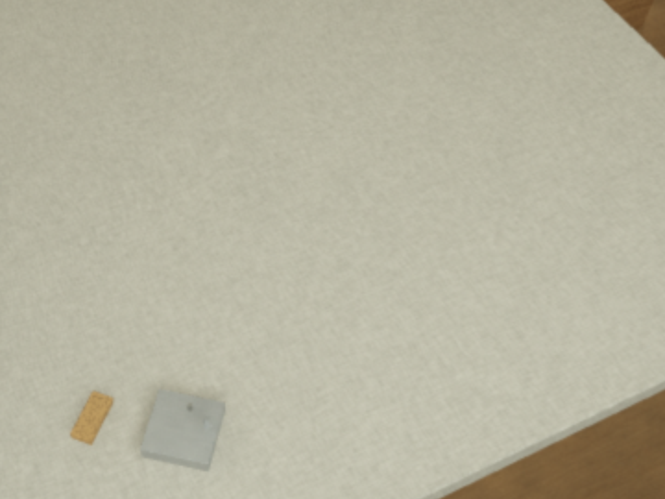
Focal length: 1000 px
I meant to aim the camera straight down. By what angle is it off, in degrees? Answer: 37 deg
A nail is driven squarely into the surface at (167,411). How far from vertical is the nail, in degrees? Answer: 0 deg
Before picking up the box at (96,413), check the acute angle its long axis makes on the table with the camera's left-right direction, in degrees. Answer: 72 deg
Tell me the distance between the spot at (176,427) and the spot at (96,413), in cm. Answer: 8.2 centimeters
